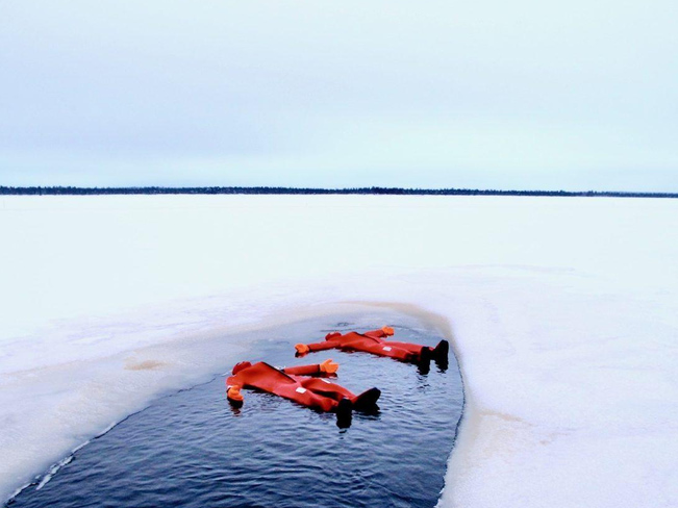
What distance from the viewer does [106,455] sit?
5016mm

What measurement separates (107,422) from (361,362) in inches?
136

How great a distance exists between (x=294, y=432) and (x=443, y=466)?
1.55m

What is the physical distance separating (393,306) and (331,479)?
642 centimetres

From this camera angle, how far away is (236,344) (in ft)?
27.4

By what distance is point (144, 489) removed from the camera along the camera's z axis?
4.46 meters

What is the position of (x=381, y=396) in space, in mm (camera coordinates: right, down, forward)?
(518, 1722, 6515)

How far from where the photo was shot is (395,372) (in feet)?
24.3

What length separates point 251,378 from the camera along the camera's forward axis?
21.8 feet

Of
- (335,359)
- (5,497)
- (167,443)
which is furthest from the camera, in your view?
(335,359)

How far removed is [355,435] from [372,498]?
3.64 feet

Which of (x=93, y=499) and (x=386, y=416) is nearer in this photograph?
(x=93, y=499)

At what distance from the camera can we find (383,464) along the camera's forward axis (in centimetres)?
484

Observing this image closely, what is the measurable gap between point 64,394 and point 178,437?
158cm

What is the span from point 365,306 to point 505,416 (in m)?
5.73

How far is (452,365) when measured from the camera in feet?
25.1

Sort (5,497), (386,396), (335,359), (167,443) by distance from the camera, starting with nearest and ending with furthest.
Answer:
1. (5,497)
2. (167,443)
3. (386,396)
4. (335,359)

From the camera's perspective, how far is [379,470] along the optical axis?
477 centimetres

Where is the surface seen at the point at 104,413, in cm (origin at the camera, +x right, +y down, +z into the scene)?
(-246, 170, 582)

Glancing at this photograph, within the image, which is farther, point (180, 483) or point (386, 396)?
point (386, 396)

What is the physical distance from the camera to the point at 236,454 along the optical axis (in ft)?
16.5

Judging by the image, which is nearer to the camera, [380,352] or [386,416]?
[386,416]

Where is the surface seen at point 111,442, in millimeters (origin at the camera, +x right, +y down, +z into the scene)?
(-2161, 1813, 5264)
